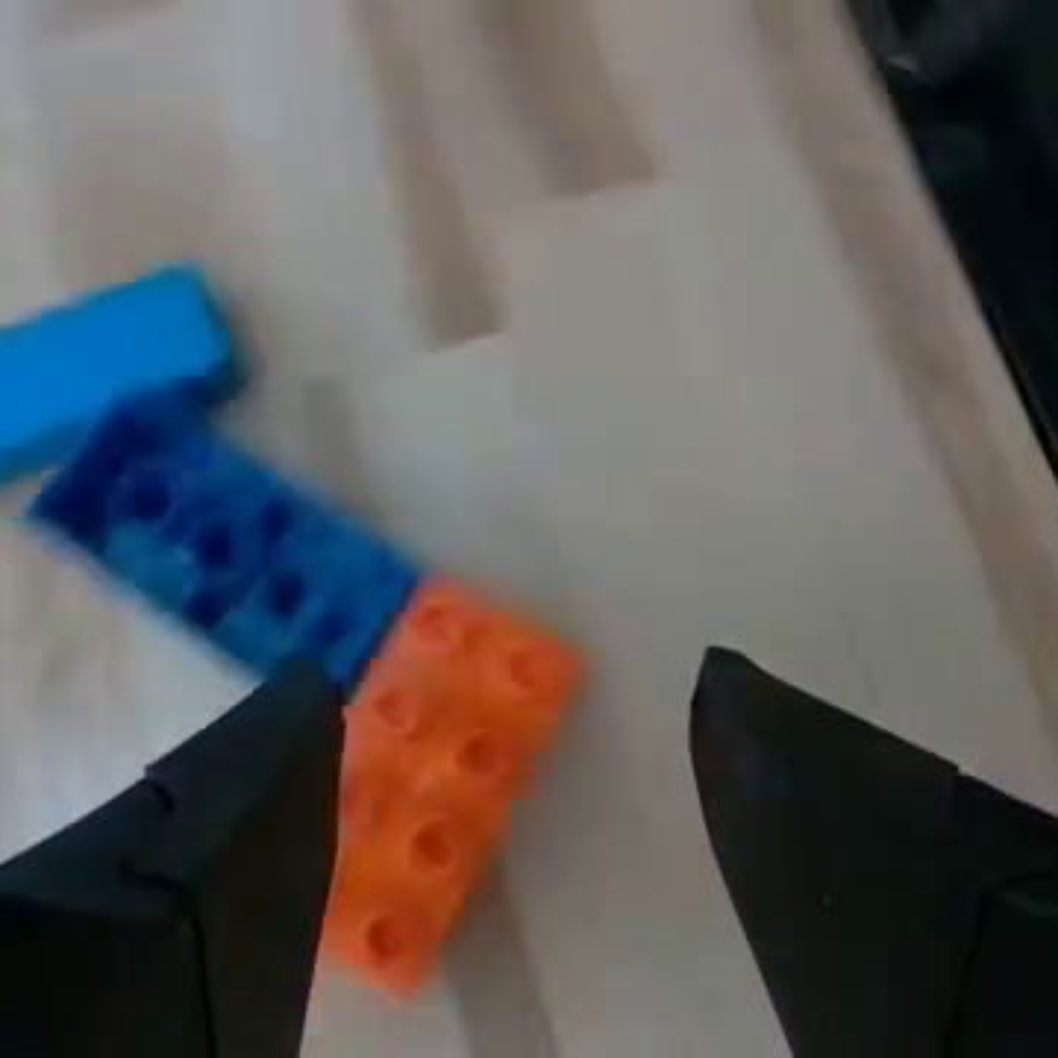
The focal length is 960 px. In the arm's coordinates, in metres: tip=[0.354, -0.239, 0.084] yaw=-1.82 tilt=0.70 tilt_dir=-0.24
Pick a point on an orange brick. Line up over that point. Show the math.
Orange brick: pixel (448, 780)
Where the gripper would land: (491, 759)
Offset right in the image ≈ -0.008 m
Offset up in the image ≈ -0.003 m
Image right, in the arm's axes = (cos(yaw), sin(yaw)) = (cos(-1.82), sin(-1.82)) = (-0.247, -0.969)
Image up, in the arm's axes = (-sin(yaw), cos(yaw)) = (0.969, -0.247)
Move = offset right × image right + offset up × image up = -0.008 × (-0.247, -0.969) + (-0.003) × (0.969, -0.247) = (-0.001, 0.008) m
Target = tip + move = (0.354, -0.239) + (-0.001, 0.008) = (0.353, -0.231) m
Distance to move = √((-0.001)² + 0.008²) = 0.008 m
Already lined up (within 0.02 m)? 0.008 < 0.02, so yes
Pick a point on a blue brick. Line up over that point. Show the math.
Blue brick: pixel (230, 551)
Where the gripper would land: (491, 759)
Offset right in the image ≈ -0.045 m
Offset up in the image ≈ 0.035 m
Image right, in the arm's axes = (cos(yaw), sin(yaw)) = (cos(-1.82), sin(-1.82)) = (-0.247, -0.969)
Image up, in the arm's axes = (-sin(yaw), cos(yaw)) = (0.969, -0.247)
Move = offset right × image right + offset up × image up = -0.045 × (-0.247, -0.969) + 0.035 × (0.969, -0.247) = (0.045, 0.035) m
Target = tip + move = (0.354, -0.239) + (0.045, 0.035) = (0.399, -0.204) m
Distance to move = √(0.045² + 0.035²) = 0.057 m
Already lined up (within 0.02 m)? 0.057 ≥ 0.02, so no
